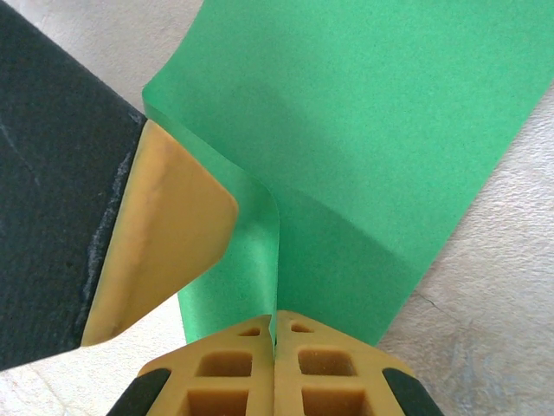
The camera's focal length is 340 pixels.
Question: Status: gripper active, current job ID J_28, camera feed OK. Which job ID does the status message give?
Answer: The current job ID is J_28.

Question: Estimate the true distance between point <210, 20> and point <396, 87>.
Answer: 63 mm

Question: What's the distance between point <473, 204> and the sheet located at <364, 130>?
Answer: 32 mm

Question: Could you figure out which of point <259, 24> and point <473, 204> is farther away?
Answer: point <259, 24>

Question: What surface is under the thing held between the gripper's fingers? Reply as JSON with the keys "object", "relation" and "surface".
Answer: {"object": "paper", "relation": "on top of", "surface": "pale, textured surface"}

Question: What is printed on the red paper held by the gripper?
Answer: The paper is green, with nothing printed on it.

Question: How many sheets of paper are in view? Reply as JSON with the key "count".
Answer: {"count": 1}

